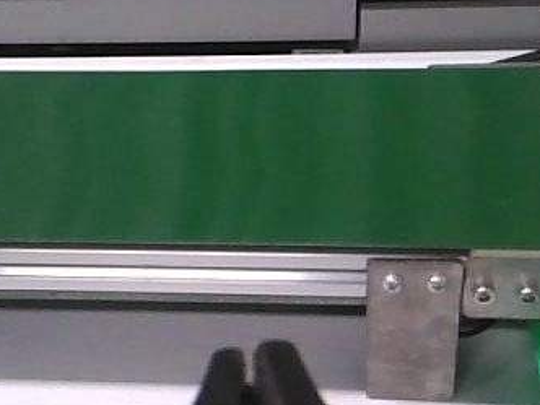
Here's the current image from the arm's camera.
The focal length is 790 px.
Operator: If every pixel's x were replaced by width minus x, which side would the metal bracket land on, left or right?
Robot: Left.
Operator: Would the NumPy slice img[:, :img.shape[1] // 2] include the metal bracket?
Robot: No.
